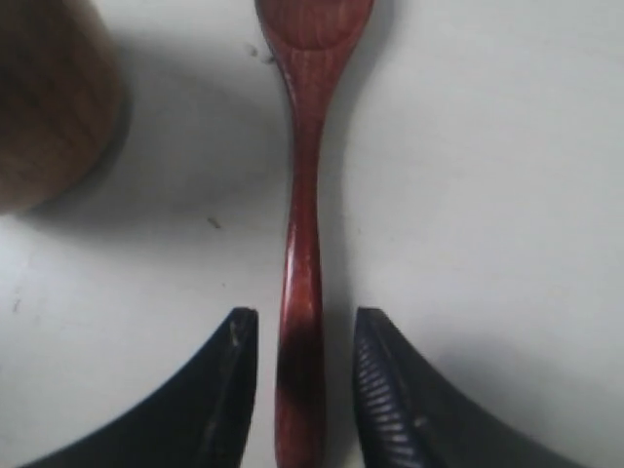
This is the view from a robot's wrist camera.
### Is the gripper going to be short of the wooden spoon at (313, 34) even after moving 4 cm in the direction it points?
yep

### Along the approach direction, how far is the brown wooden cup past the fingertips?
1.4 cm

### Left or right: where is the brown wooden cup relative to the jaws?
left

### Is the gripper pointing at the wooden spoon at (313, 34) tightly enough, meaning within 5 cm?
nope

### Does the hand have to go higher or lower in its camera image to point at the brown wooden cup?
up

